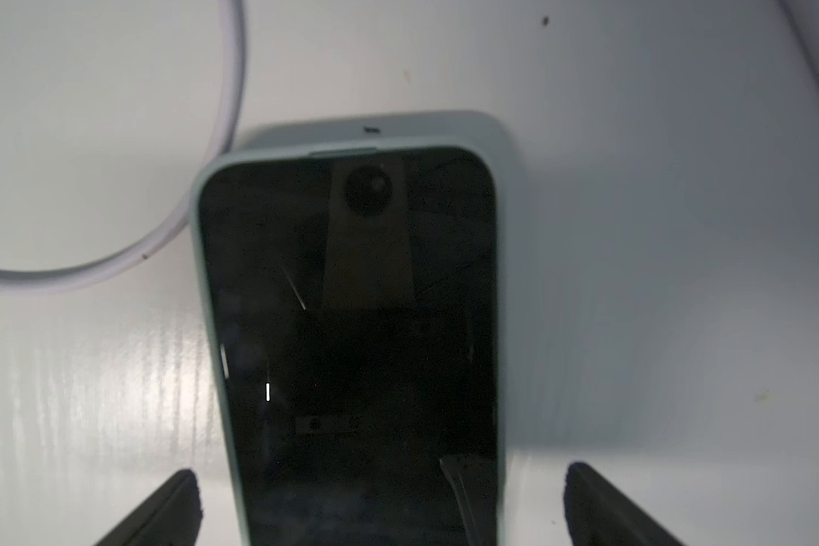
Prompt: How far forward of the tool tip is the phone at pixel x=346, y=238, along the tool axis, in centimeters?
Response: 2.1cm

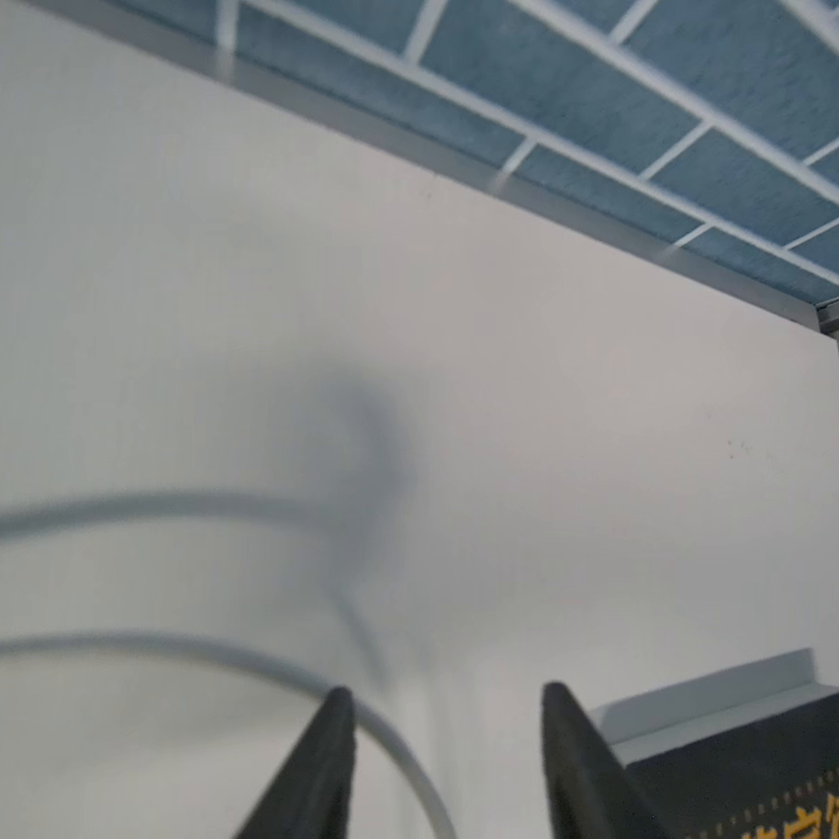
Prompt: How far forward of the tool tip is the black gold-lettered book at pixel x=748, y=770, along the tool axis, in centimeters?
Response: 5.2cm

